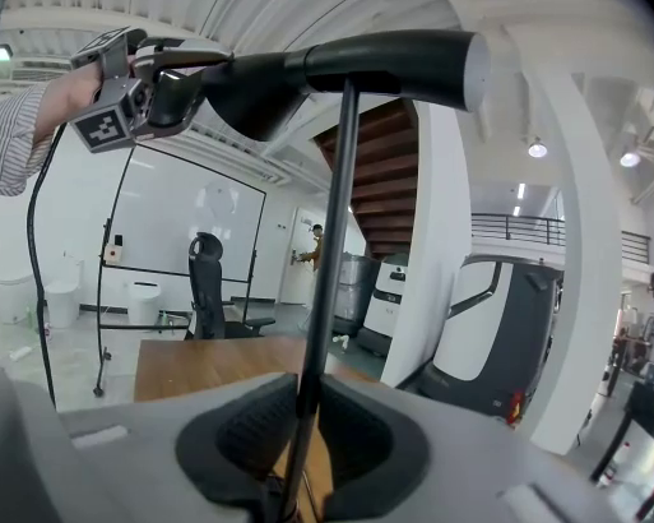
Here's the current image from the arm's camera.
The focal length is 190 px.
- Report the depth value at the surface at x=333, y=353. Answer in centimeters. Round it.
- approx. 171 cm
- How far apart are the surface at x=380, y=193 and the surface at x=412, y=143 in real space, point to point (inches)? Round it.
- approx. 31 in
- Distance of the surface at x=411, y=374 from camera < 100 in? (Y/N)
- Y
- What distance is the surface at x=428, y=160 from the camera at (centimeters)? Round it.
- approx. 117 cm
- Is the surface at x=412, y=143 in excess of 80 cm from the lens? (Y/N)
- Y
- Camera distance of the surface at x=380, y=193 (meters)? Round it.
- approx. 2.51 m
